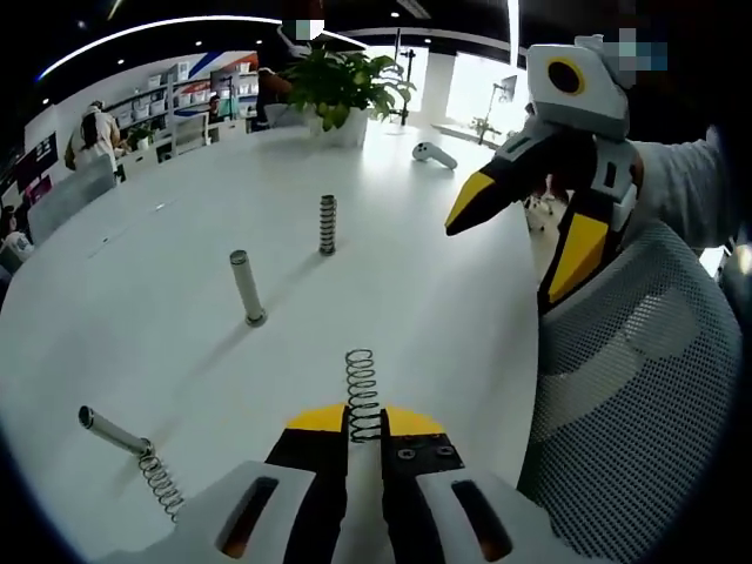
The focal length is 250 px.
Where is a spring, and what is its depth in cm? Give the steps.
Pixel: (361, 375)
Endpoints: (347, 396), (378, 394)
Size in pixels = sqrt((378 - 347)^2 + (396 - 394)^2) = 31 px
Physical size ≈ 1.8 cm
Distance from the camera = focal length * physical size / size in pixels = 250 * 1.8 / 31 = 14.5 cm
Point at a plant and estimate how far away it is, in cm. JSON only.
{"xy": [333, 82], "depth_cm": 46.5}
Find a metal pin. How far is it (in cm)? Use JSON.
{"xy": [239, 259], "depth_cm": 13.3}
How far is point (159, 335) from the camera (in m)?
0.144
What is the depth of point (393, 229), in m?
0.290
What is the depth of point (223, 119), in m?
2.566
